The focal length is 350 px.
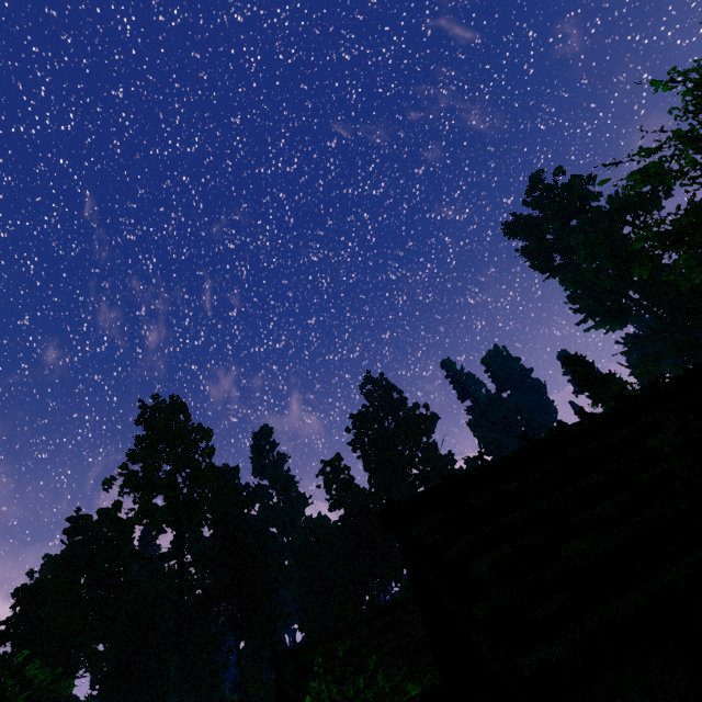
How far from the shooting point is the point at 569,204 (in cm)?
7056

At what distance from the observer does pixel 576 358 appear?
149 ft

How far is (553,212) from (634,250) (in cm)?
1629

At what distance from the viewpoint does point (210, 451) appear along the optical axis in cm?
5931

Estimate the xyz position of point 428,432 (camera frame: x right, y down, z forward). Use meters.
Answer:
(16.56, 17.50, 75.19)

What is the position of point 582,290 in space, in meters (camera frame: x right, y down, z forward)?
(50.44, -13.24, 76.31)

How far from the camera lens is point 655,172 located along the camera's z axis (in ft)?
188

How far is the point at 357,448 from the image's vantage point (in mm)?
70125

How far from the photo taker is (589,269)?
2645 inches

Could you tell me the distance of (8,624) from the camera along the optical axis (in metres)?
40.7

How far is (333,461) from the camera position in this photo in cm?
7131

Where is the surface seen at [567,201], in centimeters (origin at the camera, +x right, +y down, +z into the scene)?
(4471, -3090, 7244)

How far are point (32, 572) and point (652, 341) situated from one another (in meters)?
125

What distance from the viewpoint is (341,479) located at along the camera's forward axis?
68625 mm

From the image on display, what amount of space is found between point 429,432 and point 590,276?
43.4 m
